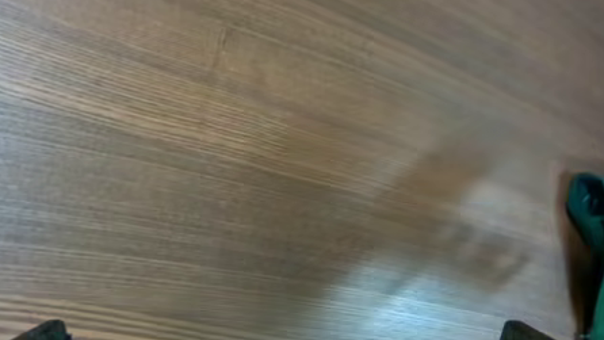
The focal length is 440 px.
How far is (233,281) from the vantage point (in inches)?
12.61

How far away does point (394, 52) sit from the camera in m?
0.415

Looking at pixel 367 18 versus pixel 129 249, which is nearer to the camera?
pixel 129 249

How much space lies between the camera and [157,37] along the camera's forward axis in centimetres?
31.6

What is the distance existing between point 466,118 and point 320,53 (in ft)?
0.565

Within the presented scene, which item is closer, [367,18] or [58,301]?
[58,301]

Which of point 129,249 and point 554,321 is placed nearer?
point 129,249

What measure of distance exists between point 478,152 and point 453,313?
0.531ft

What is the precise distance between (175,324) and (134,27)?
0.210 meters

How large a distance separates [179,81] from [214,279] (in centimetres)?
14.6

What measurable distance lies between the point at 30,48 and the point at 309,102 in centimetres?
20.3

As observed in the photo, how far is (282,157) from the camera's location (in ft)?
1.149

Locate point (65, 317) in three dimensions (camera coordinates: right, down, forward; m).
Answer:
(-0.150, 0.093, 0.268)

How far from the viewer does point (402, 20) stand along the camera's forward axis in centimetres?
42.4

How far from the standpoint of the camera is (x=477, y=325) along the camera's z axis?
16.68 inches

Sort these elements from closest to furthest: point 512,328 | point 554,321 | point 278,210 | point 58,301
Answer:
point 512,328, point 58,301, point 278,210, point 554,321

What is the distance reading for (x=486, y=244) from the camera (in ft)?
1.449

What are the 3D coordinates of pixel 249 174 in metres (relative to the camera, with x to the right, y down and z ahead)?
(-0.040, 0.003, 0.336)

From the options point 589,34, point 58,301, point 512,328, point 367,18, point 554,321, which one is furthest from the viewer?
point 589,34

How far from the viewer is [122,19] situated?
30.7 centimetres

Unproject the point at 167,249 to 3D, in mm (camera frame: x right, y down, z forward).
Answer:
(-94, 56, 302)

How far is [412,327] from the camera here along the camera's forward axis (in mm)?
388

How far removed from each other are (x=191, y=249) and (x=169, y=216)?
2.9 cm
